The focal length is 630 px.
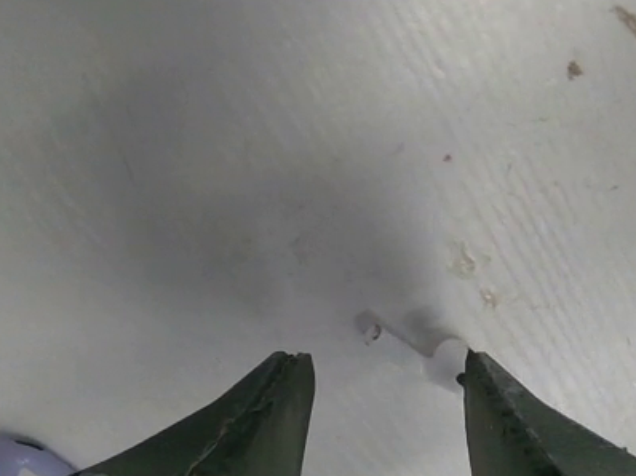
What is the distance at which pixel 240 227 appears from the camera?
0.156 m

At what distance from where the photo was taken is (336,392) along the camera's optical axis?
172 mm

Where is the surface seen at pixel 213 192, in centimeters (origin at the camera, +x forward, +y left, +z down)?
(15.3, 2.4, -1.0)

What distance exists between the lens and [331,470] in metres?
0.182

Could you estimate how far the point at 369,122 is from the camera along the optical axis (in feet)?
0.484

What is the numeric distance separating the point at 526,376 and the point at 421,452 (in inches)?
1.53

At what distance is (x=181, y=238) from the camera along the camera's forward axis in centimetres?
15.7

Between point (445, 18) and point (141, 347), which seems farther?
point (141, 347)

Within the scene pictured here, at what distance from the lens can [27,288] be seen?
16.1 cm

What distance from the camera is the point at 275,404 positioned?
0.112m

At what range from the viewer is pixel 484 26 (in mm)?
141

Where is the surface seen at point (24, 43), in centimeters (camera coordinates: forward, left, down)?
(14.2, 6.1, -4.1)

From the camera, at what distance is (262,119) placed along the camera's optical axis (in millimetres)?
147

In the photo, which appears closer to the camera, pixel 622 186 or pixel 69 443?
pixel 622 186

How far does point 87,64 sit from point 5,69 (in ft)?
0.056

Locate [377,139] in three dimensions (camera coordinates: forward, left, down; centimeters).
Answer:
(14.9, -1.4, -2.3)

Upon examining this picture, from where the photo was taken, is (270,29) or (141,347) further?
(141,347)

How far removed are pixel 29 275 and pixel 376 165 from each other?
0.089 meters

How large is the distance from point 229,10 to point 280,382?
0.079 meters

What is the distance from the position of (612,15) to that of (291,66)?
74mm

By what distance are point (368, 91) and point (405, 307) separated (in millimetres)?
56
